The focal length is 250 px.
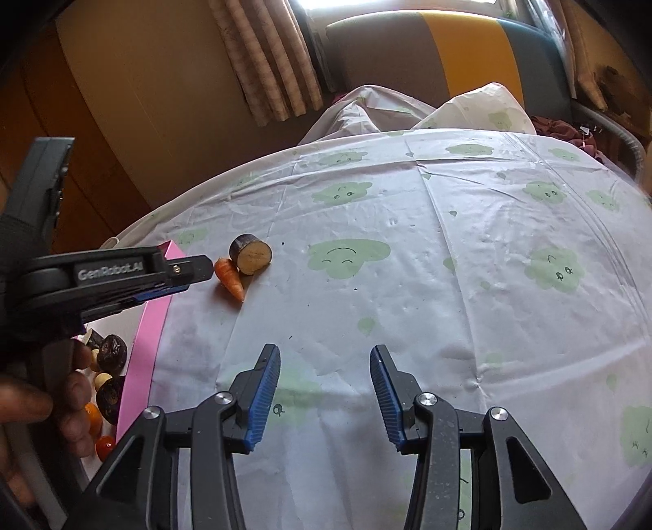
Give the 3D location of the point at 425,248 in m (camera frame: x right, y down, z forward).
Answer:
(0.079, -0.028, 0.182)

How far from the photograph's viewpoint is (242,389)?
8.1 centimetres

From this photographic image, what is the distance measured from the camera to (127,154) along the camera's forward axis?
1089 millimetres

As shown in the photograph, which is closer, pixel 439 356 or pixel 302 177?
pixel 439 356

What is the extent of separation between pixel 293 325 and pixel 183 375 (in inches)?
3.98

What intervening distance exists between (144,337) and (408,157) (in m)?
0.35

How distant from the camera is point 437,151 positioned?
0.27 metres

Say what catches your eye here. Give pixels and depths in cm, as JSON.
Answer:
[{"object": "carrot", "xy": [229, 278], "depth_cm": 20.8}]

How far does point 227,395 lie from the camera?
0.07 m

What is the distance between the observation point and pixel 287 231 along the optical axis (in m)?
0.25

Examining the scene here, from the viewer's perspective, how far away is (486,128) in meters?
0.36

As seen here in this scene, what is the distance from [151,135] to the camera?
1.02 m

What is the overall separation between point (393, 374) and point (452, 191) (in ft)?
0.67

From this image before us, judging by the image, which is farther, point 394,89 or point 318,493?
point 394,89

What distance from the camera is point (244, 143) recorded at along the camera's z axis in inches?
43.44

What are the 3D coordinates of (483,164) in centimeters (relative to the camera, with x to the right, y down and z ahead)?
(19.4, -14.6, 23.3)

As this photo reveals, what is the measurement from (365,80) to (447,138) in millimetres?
643

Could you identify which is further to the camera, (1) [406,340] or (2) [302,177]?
(2) [302,177]
